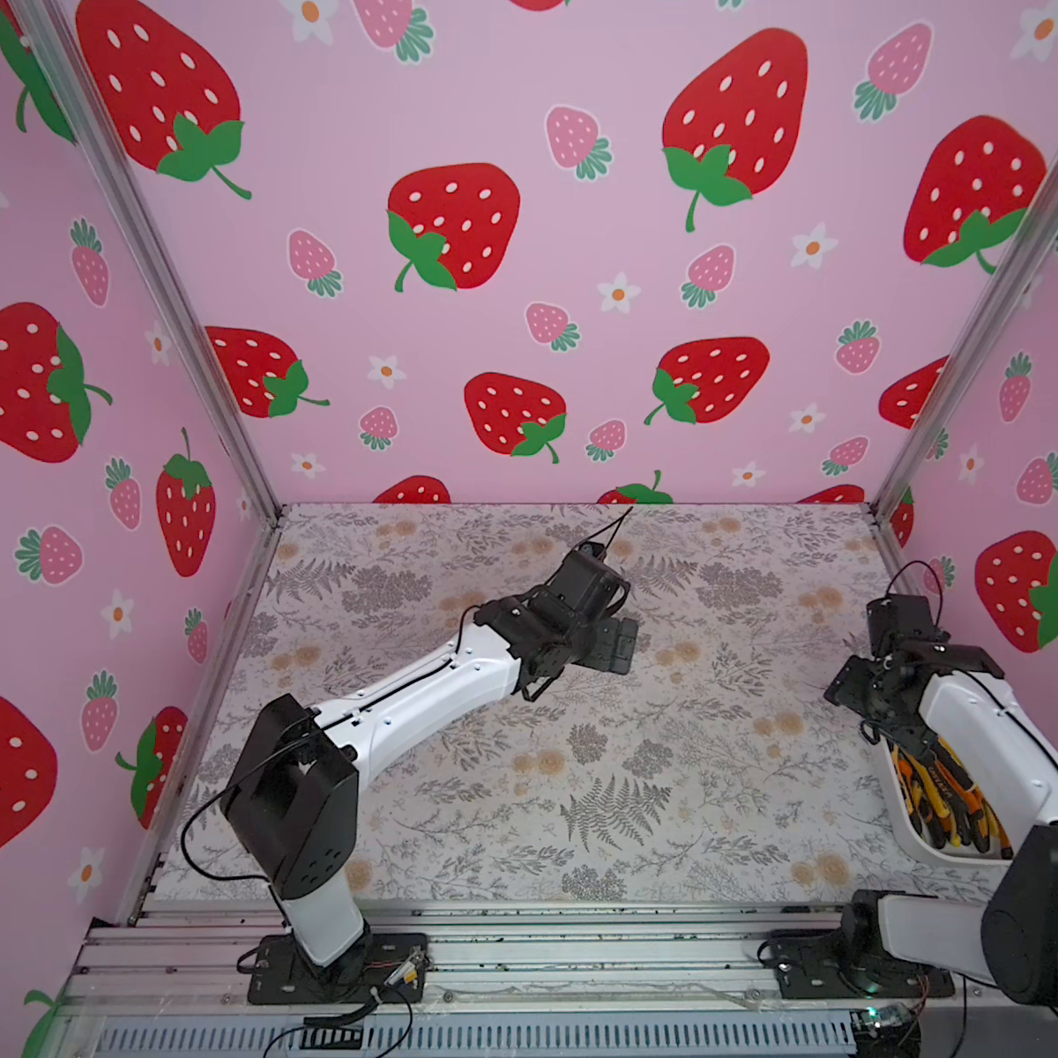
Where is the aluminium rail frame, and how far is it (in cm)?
(507, 981), 74.9 cm
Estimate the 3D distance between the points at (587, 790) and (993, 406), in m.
0.83
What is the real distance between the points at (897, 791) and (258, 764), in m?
0.76
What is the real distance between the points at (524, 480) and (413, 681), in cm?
75.4
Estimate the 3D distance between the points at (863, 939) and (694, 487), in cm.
78.9
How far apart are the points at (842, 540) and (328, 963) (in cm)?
104.7
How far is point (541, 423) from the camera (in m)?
1.13
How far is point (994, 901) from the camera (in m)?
0.46
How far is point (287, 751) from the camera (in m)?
0.50
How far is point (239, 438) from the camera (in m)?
1.11
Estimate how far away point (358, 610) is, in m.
1.09
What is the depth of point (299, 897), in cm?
47.9
